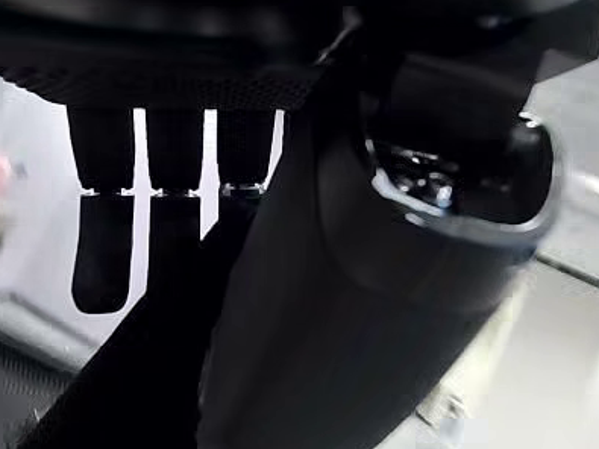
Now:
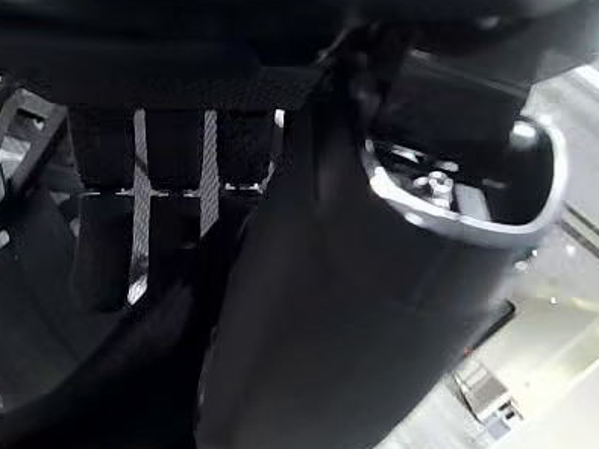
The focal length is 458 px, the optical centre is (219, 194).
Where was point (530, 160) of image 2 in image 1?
on the gripper
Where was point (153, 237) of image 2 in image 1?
moved
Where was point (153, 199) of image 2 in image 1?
moved
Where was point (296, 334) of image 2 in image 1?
on the gripper
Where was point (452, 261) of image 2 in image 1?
on the gripper
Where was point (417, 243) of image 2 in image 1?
on the gripper
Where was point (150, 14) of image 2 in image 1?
on the gripper
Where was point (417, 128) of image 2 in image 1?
on the gripper
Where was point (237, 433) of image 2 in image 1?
on the gripper
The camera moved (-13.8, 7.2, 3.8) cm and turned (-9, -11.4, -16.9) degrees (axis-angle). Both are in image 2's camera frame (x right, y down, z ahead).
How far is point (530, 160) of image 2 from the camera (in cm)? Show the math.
Same point in image 1: it moves with the camera, so can't triangulate
Depth by eye ≈ 7.1 cm
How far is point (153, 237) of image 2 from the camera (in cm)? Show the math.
Same point in image 1: it moved, so can't triangulate
Depth by eye ≈ 14.2 cm
